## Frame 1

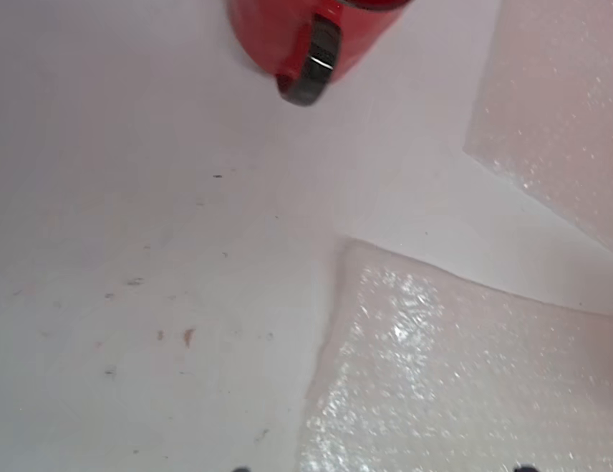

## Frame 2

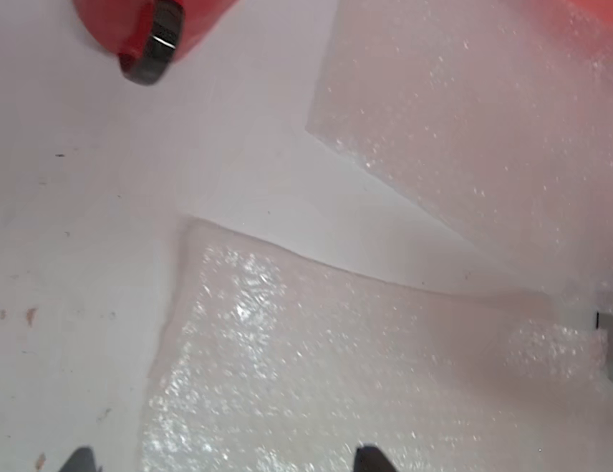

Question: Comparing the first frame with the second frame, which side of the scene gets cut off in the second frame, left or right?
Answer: Left

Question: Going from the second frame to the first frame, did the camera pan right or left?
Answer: Left

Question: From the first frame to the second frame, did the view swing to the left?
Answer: No

